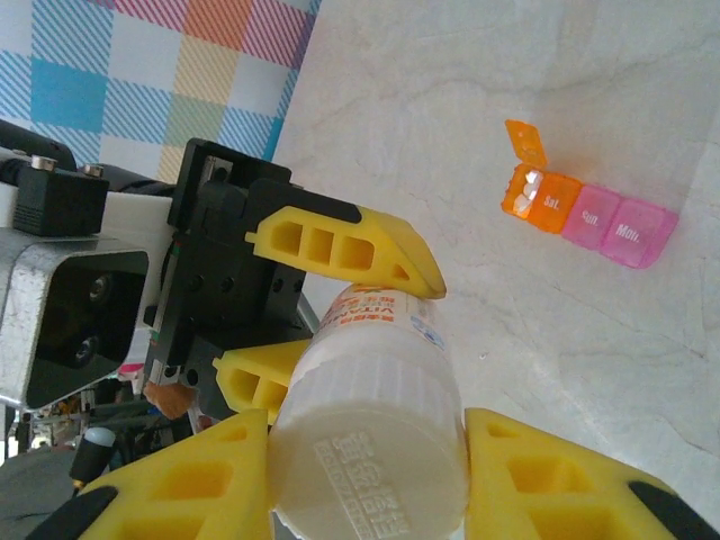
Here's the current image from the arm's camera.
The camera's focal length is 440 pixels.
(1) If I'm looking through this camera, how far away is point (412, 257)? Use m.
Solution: 0.143 m.
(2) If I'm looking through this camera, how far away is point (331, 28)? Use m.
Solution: 0.605 m.
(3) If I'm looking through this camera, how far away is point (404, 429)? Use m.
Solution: 0.078 m.
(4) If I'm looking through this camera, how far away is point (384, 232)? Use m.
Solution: 0.142 m.
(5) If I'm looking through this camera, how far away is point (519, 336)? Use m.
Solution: 0.357 m.
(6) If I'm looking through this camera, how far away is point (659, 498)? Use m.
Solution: 0.059 m.
